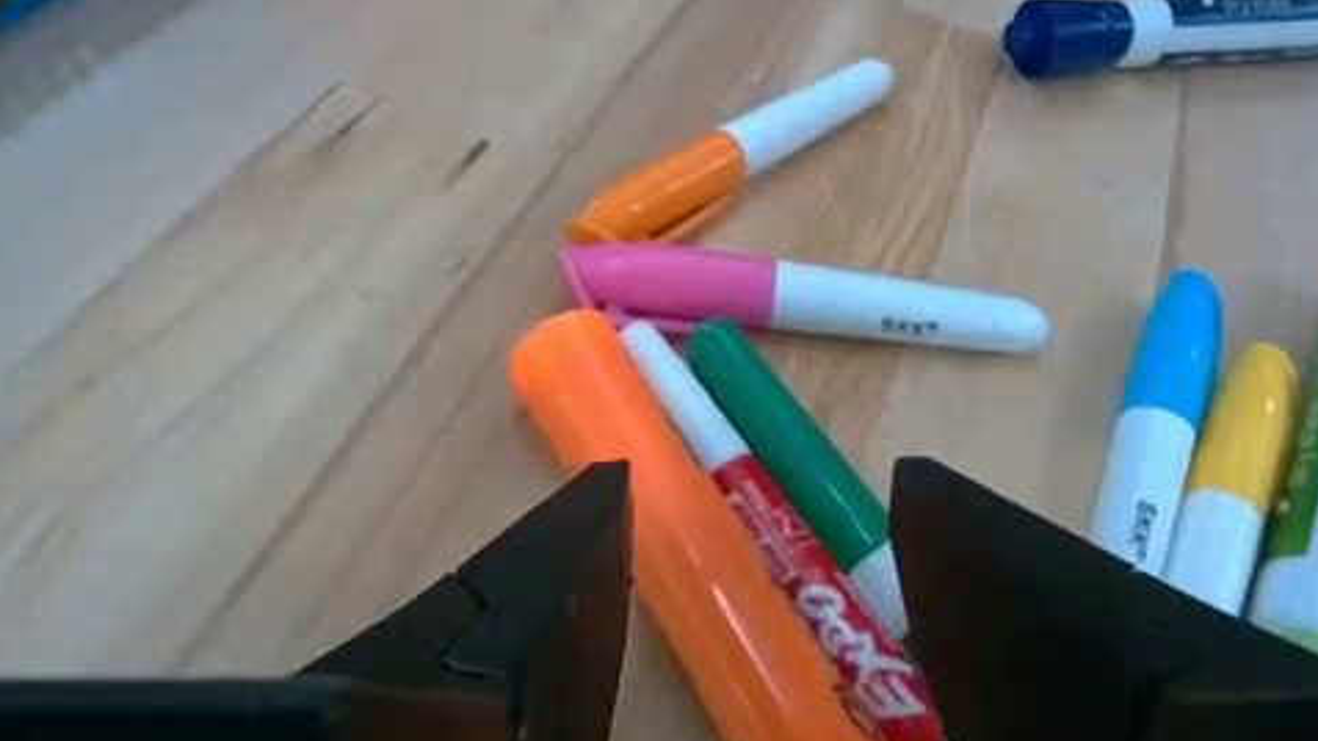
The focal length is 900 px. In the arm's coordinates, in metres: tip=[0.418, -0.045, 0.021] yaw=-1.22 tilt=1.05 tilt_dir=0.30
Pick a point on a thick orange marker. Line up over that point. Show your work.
Thick orange marker: pixel (683, 565)
Going straight down, the gripper lands at: (756, 553)
Offset right in the image: about -0.009 m
Offset up in the image: about -0.002 m
Image right, in the arm's axes = (cos(yaw), sin(yaw)) = (cos(-1.22), sin(-1.22)) = (0.344, -0.939)
Image up, in the arm's axes = (-sin(yaw), cos(yaw)) = (0.939, 0.344)
Move = offset right * image right + offset up * image up = -0.009 * (0.344, -0.939) + (-0.002) * (0.939, 0.344) = (-0.005, 0.008) m
Goal = tip + move = (0.418, -0.045) + (-0.005, 0.008) = (0.413, -0.037) m
Length of the move = sqrt((-0.005)^2 + 0.008^2) = 0.009 m
Lined up already (within 0.02 m)? 0.009 < 0.02, so yes
